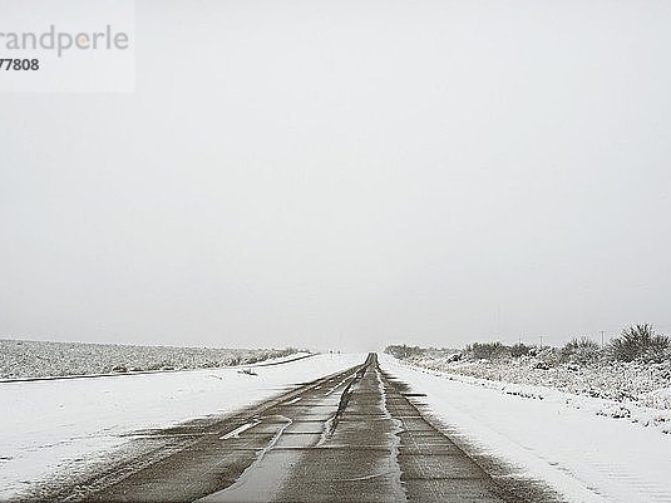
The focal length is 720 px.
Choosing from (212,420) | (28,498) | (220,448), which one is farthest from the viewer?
(212,420)

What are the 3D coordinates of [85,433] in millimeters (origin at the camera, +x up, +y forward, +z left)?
(-3866, 15249, 5303)

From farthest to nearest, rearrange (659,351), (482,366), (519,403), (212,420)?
(482,366)
(659,351)
(519,403)
(212,420)

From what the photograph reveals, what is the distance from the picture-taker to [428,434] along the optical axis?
15123 millimetres

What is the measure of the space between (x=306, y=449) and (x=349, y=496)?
14.4 ft

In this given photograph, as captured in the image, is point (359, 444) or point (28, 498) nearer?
point (28, 498)

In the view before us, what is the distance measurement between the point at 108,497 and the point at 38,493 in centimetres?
90

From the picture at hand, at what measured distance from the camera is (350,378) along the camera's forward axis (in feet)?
158

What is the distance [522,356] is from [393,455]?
225 feet

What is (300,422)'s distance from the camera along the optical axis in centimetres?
1814

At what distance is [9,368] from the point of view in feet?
184

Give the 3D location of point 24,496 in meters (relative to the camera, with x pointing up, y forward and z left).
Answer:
(-2.82, 8.26, 3.58)

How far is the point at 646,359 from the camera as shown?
141 ft

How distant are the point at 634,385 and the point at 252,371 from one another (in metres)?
33.1

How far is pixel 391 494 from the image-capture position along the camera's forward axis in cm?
860

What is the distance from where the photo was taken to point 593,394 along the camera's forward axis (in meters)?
26.1

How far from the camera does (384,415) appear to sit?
785 inches

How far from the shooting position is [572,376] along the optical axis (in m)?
42.0

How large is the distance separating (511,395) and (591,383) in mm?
9691

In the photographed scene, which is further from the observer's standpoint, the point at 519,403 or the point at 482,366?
the point at 482,366

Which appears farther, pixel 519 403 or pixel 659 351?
pixel 659 351

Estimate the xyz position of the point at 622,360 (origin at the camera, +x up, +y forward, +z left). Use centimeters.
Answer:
(-705, 4697, -1854)

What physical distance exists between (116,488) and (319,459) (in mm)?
3709
